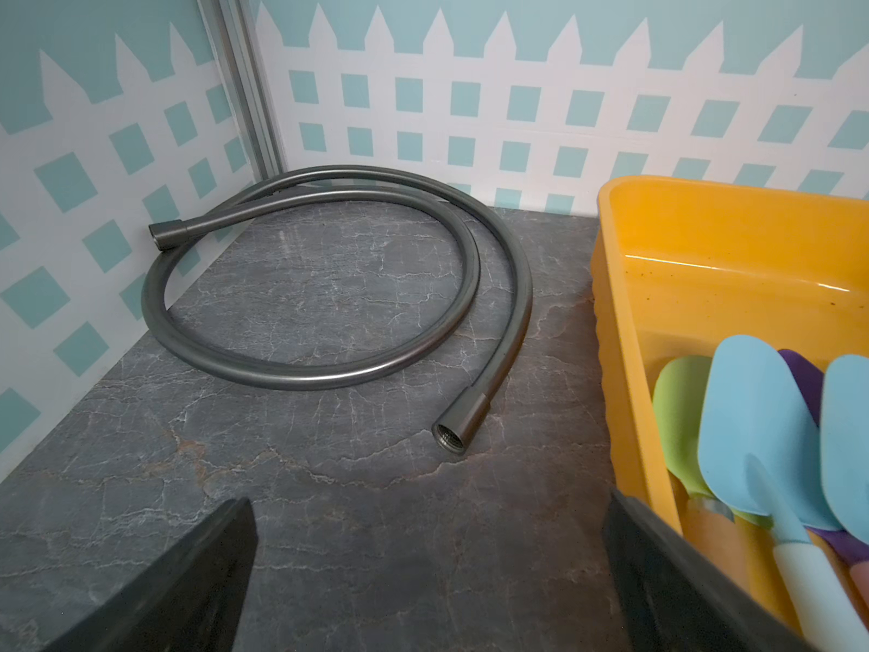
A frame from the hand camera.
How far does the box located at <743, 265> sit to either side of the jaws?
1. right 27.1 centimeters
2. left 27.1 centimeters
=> 1.
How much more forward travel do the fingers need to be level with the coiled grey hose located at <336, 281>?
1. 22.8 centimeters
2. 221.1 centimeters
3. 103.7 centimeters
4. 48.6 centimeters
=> 1.
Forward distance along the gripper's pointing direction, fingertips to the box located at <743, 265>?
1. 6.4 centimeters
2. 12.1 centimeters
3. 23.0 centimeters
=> 3.
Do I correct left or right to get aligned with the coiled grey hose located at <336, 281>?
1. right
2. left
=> 2.
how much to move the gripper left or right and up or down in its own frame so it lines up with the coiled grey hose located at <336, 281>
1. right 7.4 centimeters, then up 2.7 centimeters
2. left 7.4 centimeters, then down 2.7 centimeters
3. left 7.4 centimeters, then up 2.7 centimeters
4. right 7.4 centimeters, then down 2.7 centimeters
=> 2.
